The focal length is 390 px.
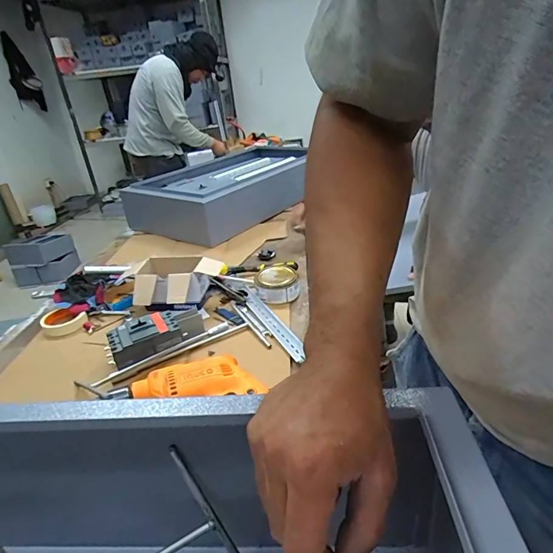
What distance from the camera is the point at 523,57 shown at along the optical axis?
0.615 feet

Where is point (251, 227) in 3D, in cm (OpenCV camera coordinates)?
(-8.7, -16.9, 136.1)

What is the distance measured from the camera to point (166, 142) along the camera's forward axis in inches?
87.14

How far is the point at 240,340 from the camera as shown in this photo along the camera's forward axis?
31.38 inches

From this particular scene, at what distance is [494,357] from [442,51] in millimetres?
204

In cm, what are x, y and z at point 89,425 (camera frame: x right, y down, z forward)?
(-14.7, 11.7, 31.0)

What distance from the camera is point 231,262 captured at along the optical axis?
124.5 cm

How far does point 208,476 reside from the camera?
0.390 meters

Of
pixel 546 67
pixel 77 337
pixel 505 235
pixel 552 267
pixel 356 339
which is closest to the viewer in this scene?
pixel 546 67

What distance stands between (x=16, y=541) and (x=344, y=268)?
511mm

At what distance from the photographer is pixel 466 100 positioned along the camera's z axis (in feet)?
0.736

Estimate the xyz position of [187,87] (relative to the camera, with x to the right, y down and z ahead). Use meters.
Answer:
(-0.478, -1.010, 2.102)

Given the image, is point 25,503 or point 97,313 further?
point 97,313

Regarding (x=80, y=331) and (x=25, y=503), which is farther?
(x=80, y=331)

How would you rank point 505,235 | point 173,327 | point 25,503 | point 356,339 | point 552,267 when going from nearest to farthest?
point 552,267
point 505,235
point 356,339
point 25,503
point 173,327

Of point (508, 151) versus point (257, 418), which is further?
point (257, 418)

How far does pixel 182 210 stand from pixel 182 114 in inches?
38.10

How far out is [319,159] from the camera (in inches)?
13.66

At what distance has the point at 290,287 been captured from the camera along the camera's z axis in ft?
2.942

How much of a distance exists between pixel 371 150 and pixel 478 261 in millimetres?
125

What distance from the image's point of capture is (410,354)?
51.7 centimetres

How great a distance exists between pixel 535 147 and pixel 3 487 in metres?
0.565

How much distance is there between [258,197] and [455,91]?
1178mm
